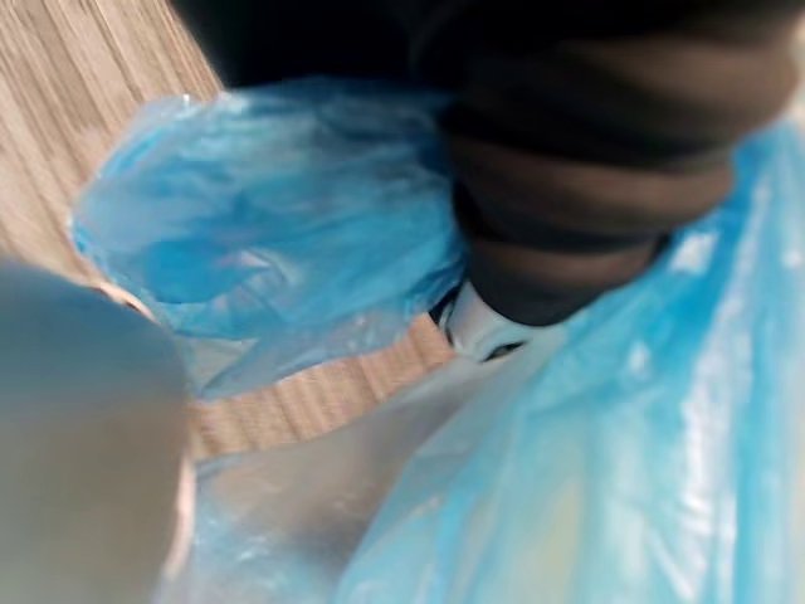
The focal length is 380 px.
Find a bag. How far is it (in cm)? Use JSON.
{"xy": [274, 219], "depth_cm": 6.6}
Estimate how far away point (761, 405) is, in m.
0.115
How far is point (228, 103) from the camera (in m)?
0.069
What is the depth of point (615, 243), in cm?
5.4
